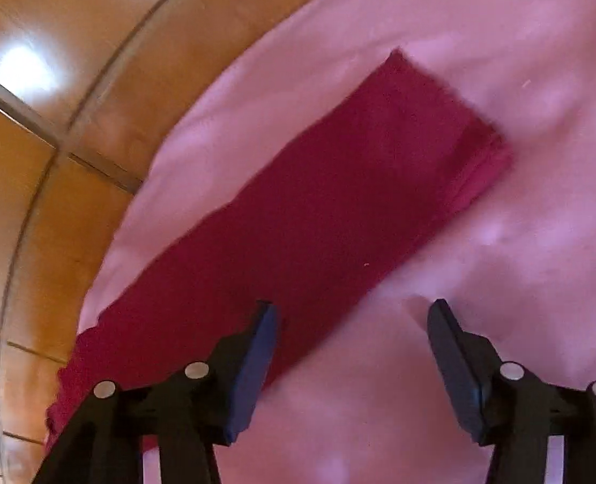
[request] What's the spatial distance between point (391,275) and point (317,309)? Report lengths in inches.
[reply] Estimated: 1.6 inches.
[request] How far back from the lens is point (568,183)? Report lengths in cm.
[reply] 10.7 centimeters, roughly.
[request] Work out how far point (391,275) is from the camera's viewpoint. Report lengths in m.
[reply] Point (391,275) sits about 0.147 meters away.
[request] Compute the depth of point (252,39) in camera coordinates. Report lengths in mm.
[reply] Roughly 328 millimeters from the viewpoint.
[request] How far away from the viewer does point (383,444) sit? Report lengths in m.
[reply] Roughly 0.116 meters.
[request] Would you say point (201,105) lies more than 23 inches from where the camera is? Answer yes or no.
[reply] No.
